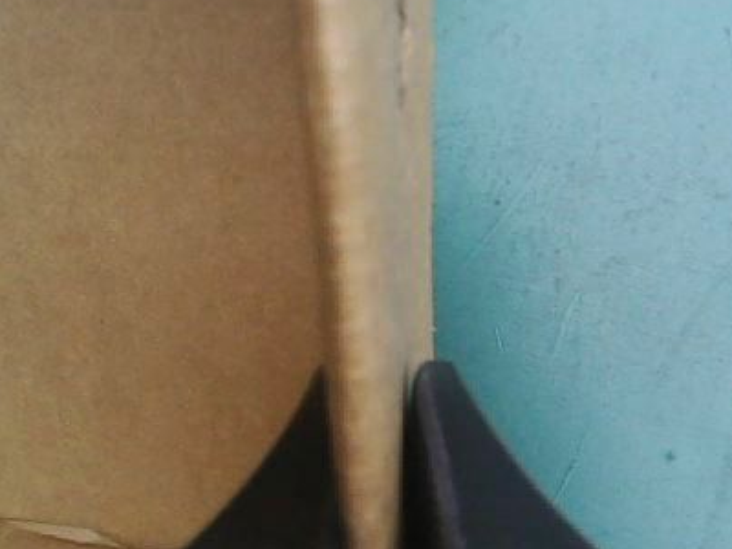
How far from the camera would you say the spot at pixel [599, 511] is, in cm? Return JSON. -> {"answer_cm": 34.9}
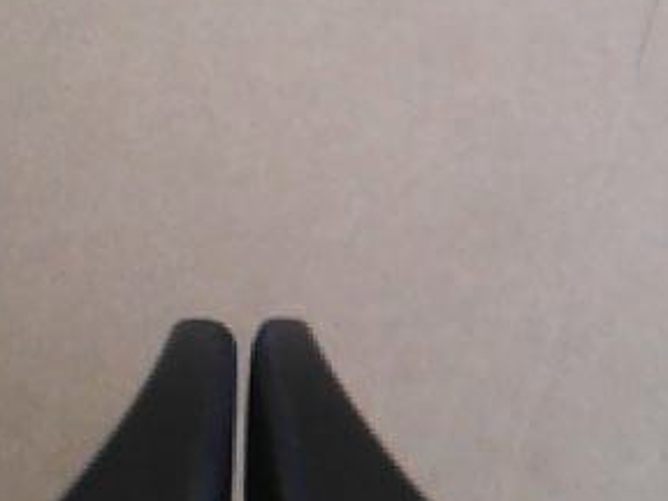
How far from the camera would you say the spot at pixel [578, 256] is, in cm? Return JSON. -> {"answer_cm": 24.1}
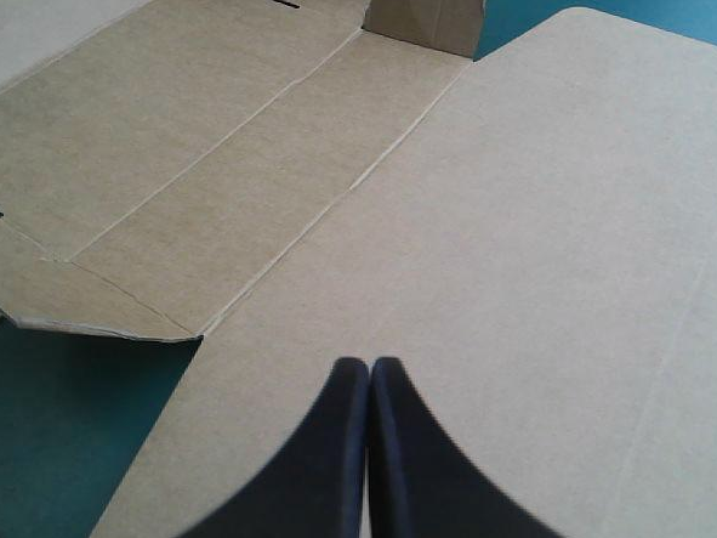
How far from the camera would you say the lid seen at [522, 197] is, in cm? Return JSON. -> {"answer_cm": 34.1}
